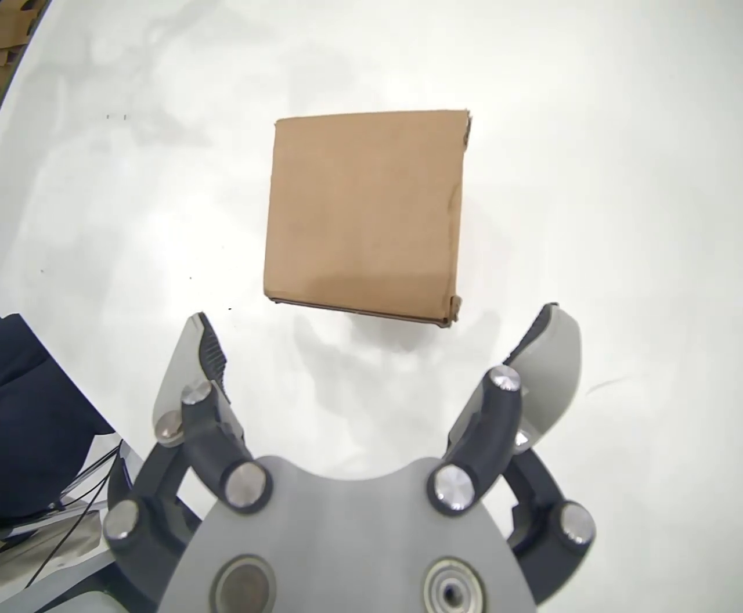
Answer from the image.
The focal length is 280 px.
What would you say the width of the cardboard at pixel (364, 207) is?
roughly 7.4 centimeters
